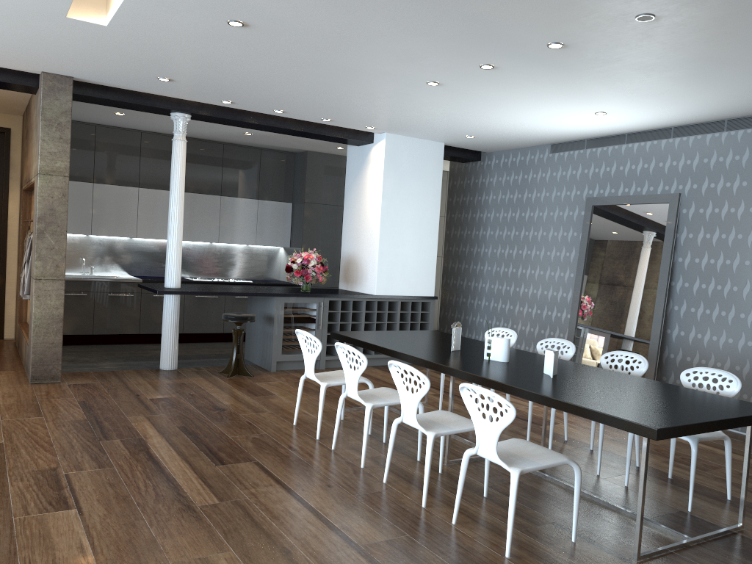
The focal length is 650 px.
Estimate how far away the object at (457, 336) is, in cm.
532.1
